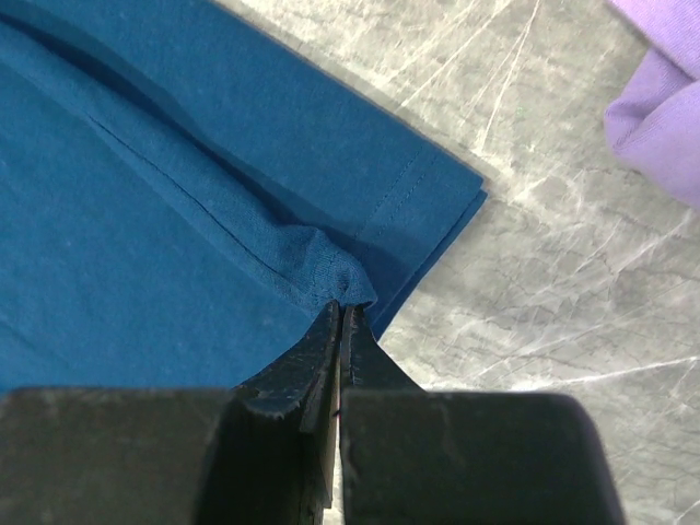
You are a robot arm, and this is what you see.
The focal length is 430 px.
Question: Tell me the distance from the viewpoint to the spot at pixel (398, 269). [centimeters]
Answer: 17.9 centimeters

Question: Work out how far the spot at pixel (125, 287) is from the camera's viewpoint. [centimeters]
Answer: 21.8 centimeters

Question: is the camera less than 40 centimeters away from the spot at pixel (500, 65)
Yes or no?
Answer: Yes

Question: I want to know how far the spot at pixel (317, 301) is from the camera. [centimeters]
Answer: 17.8 centimeters

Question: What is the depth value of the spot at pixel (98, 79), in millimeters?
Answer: 172 millimeters

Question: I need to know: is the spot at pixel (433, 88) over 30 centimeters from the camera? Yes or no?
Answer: No

